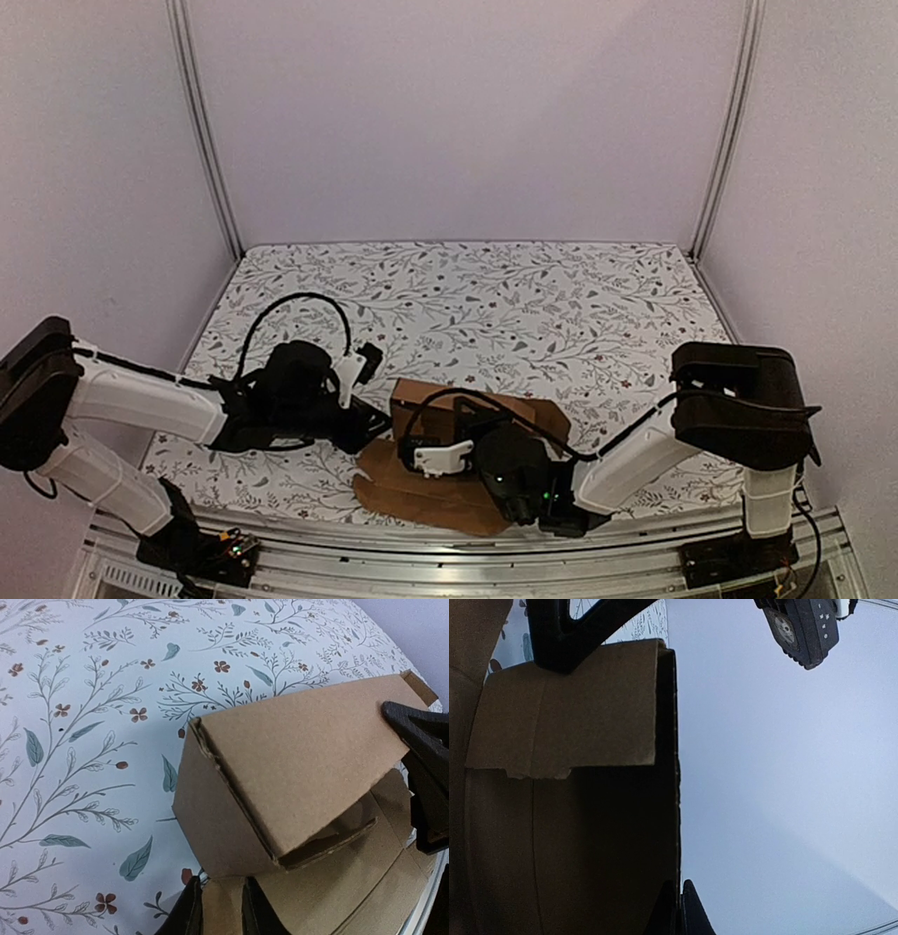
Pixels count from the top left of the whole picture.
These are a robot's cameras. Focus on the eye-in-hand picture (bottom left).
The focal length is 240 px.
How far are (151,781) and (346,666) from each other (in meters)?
0.301

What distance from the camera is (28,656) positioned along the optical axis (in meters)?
0.158

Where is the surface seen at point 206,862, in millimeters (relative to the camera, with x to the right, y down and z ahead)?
(-9, 56, 126)

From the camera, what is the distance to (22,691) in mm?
146

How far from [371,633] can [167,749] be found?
20.35 inches

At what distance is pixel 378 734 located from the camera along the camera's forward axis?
94 mm

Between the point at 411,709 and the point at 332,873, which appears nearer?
the point at 411,709

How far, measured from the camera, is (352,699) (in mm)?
103

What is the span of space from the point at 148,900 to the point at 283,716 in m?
0.128

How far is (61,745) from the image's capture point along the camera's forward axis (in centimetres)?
14.3

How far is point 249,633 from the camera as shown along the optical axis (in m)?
0.249

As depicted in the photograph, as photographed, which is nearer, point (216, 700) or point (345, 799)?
point (345, 799)

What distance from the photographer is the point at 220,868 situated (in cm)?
11.0

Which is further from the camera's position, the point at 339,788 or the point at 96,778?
the point at 96,778

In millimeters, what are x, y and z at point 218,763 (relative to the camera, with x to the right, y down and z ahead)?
(-1, 0, 71)

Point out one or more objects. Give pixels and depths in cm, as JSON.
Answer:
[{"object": "flowered bench", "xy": [84, 704], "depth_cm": 16.0}, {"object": "paper box", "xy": [302, 760], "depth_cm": 7.5}]

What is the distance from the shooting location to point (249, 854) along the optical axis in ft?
0.238

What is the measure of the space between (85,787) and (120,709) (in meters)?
0.064
